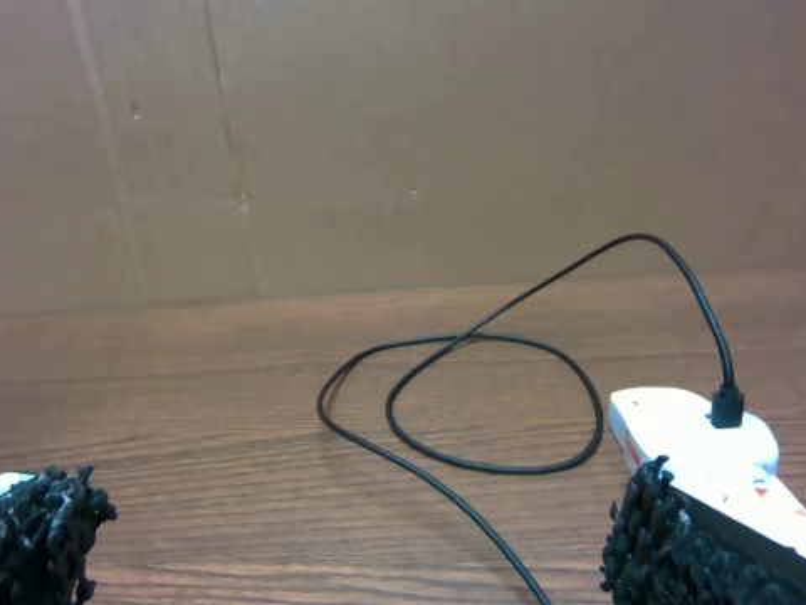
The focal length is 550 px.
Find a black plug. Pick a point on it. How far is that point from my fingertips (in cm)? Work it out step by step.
Where the fingertips would meet: pixel (357, 500), depth ≈ 9.5 cm
Black plug: pixel (726, 414), depth ≈ 28.8 cm
Forward = object depth - fingertip depth = 28.8 - 9.5 = 19.3 cm
Right of the fingertips ≈ 19.6 cm
Down from the fingertips ≈ 2.6 cm
Total distance = sqrt(forward^2 + right^2 + down^2) = sqrt(19.3^2 + 19.6^2 + 2.6^2) = 27.6 cm
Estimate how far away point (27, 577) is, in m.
0.079
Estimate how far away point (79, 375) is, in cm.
53.2
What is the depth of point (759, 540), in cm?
6.8
